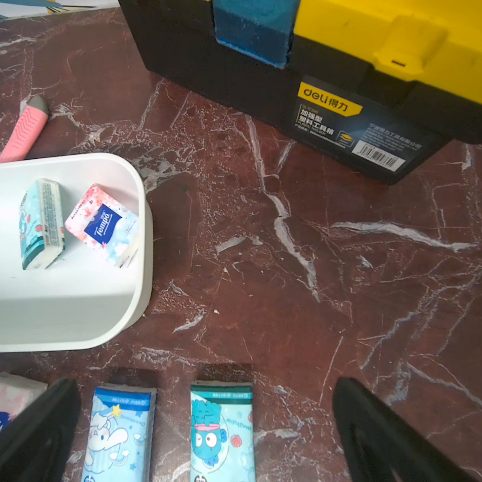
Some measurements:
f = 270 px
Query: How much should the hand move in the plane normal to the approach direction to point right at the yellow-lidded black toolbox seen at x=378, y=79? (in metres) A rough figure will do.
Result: 0.12 right, 0.10 up
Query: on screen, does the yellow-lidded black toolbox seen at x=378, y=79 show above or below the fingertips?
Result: Above
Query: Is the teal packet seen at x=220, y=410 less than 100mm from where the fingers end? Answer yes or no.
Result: No
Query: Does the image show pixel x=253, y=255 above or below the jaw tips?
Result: Above
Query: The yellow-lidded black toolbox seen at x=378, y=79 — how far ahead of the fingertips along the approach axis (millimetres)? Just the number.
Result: 145
